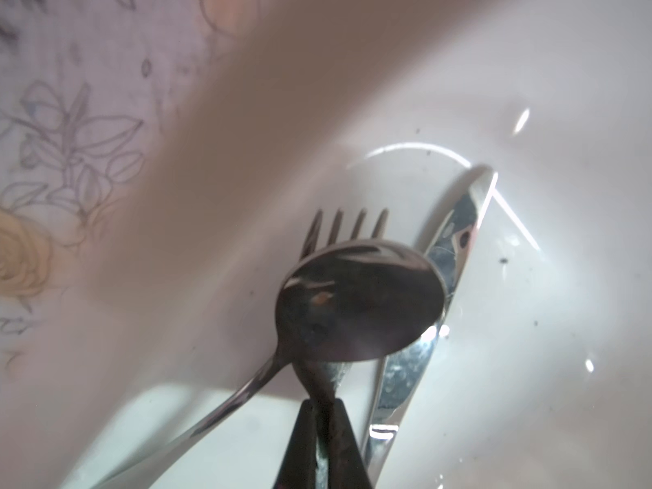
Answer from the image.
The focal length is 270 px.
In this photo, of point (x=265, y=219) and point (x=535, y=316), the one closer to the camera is point (x=265, y=219).
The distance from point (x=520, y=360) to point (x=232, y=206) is 0.12m.
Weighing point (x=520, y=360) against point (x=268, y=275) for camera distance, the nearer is point (x=268, y=275).
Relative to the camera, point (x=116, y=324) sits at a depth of 0.09m.
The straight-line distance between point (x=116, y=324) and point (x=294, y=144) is 0.08m.
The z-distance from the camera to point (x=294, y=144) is 0.07m.
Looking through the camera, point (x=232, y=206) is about 0.08m away.
